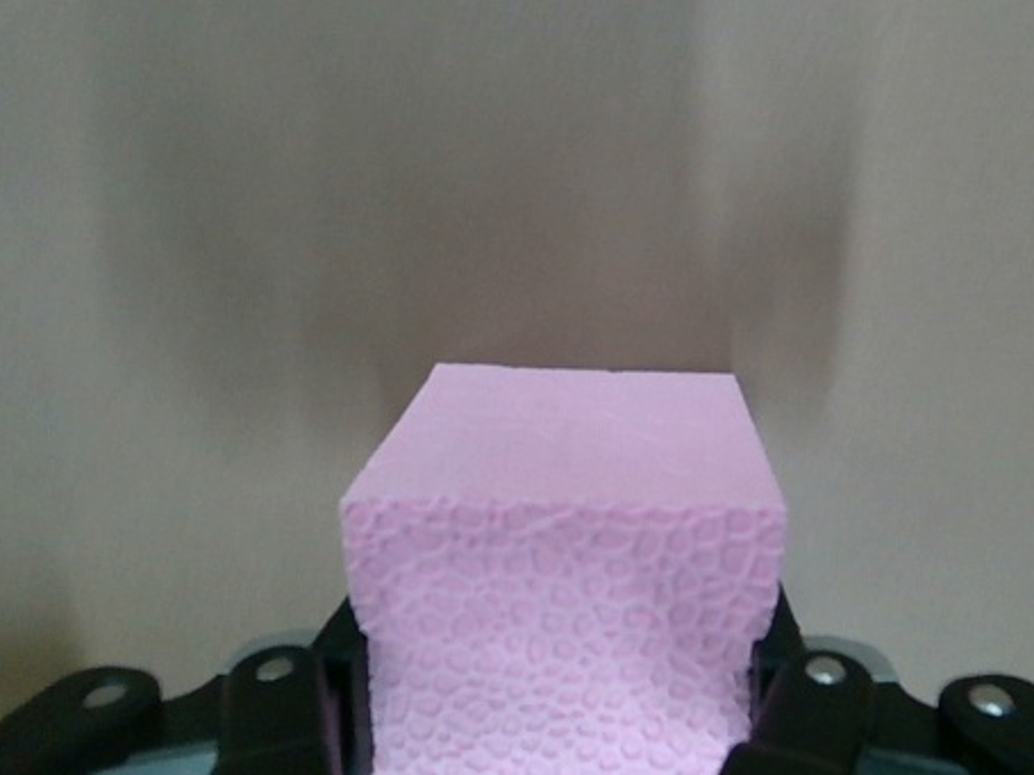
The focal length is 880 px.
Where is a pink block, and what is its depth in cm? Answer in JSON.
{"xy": [564, 537], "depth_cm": 11.8}
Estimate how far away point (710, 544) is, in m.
0.12
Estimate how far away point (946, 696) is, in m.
0.11
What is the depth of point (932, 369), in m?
0.18
